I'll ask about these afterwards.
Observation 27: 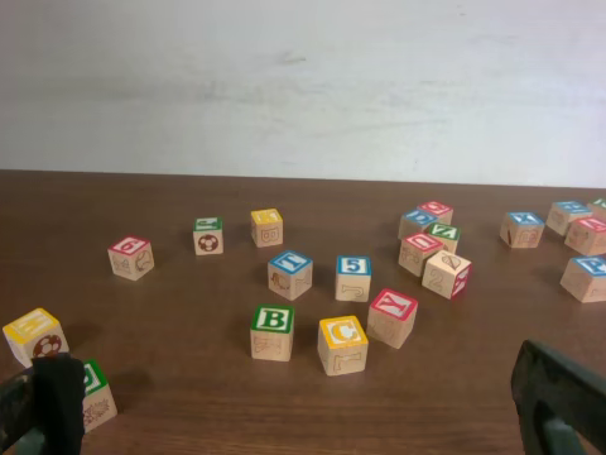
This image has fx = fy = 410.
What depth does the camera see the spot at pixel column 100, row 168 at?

The camera is 64.6cm from the spot at pixel column 100, row 168.

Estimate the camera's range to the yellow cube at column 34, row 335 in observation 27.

It's about 29.5cm away.

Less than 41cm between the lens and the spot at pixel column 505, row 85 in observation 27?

No.

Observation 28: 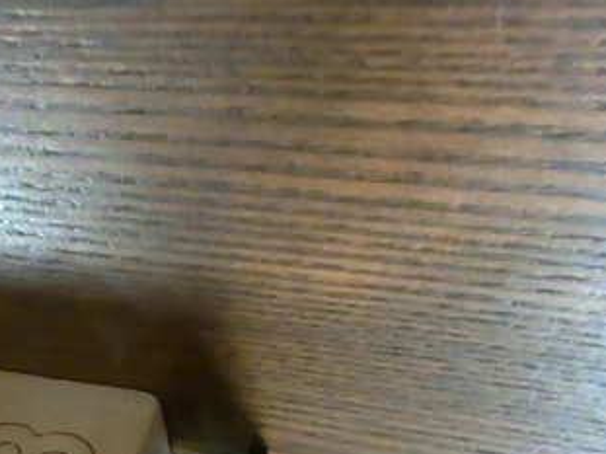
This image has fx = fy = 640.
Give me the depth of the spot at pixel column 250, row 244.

Depth: 7.3cm.

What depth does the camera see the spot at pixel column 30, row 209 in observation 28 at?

7.5cm, roughly.

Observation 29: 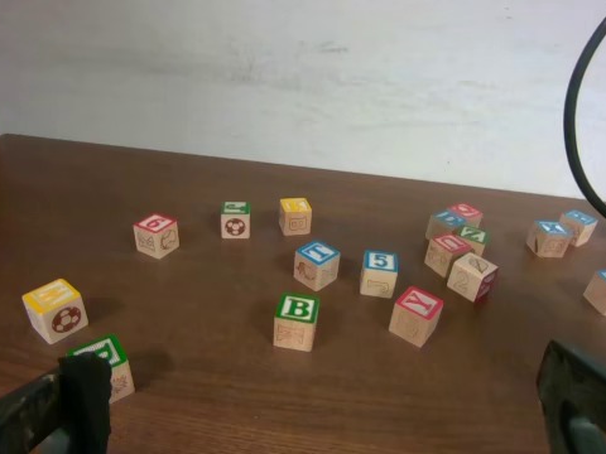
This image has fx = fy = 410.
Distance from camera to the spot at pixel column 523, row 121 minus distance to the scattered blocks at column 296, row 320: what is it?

Around 25.0cm, I think.

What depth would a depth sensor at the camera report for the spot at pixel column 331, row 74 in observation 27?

It's about 55.7cm away.

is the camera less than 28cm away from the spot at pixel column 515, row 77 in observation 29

No.

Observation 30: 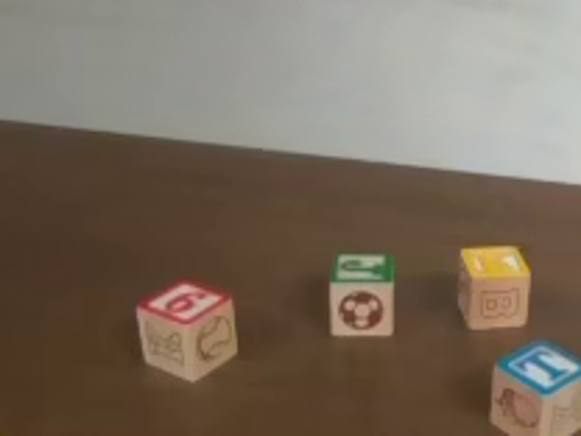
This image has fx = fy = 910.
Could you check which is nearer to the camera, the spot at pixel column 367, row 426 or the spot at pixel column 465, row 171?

The spot at pixel column 367, row 426.

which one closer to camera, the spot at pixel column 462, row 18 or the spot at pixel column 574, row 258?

The spot at pixel column 574, row 258, by the look of it.

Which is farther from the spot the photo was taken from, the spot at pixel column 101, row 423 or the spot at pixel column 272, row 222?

The spot at pixel column 272, row 222 is deeper.

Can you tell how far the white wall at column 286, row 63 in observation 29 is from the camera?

Roughly 55.9cm from the viewpoint.

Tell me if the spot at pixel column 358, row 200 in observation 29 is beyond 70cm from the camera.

No.

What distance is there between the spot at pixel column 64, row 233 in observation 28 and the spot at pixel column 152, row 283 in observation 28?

About 1.3cm, straight-line.

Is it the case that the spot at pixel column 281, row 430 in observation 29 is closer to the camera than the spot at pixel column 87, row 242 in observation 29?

Yes.

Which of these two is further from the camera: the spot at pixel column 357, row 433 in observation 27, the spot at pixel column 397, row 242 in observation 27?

The spot at pixel column 397, row 242 in observation 27 lies farther out.

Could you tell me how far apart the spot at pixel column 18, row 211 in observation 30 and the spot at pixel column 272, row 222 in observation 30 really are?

I get 14.9cm.

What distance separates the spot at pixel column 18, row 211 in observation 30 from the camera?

The spot at pixel column 18, row 211 in observation 30 sits about 59.7cm away.

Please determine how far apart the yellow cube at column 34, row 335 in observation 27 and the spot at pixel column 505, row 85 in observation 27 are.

roughly 59.9cm

